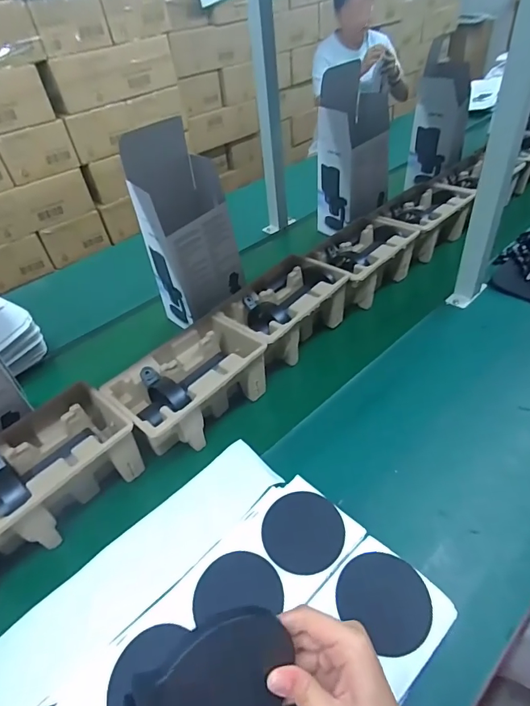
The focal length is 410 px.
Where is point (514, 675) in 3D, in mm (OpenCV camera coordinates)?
(451, 583, 746)

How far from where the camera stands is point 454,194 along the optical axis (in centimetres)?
101.2

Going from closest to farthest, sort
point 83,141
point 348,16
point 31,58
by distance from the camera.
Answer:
point 31,58 → point 83,141 → point 348,16

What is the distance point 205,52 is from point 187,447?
2.163 meters

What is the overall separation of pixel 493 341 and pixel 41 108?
1702 mm

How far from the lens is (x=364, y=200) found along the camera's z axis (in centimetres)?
103.3

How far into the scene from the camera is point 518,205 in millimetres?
1200

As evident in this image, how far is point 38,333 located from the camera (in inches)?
32.65

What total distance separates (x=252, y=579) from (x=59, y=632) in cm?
22.5

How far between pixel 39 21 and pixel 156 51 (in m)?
0.426

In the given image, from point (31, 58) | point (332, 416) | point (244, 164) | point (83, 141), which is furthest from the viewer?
point (244, 164)

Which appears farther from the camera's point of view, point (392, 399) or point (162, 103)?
point (162, 103)

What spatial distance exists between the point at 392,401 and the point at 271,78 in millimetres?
768

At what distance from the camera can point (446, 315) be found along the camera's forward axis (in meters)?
0.805

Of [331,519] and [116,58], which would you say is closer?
[331,519]

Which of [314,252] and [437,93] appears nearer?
[314,252]

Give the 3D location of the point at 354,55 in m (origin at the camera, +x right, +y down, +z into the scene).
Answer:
(0.436, -1.449, 2.011)

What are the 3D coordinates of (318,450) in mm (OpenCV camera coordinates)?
(87, 158, 669)

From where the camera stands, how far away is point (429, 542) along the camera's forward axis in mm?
515

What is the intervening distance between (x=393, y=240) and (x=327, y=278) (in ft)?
0.592

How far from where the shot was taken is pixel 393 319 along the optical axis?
1042 millimetres

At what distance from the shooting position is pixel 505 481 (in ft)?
1.835

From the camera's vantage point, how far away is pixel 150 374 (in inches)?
25.08
